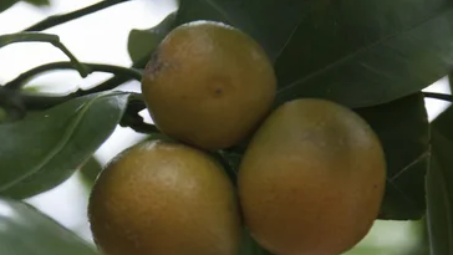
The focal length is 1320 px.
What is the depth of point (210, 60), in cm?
40.7
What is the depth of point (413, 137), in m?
0.427
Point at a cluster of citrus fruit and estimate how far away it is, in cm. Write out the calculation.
Position in the image: (273, 180)
Endpoints: (91, 193), (380, 143)
Size in the image = sqrt((380 - 91)^2 + (193 - 143)^2) = 293 px
True size: about 8.9 cm
Depth = focal length * true size / size in the image = 1320 * 8.9 / 293 = 40.1 cm
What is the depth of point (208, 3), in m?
0.468
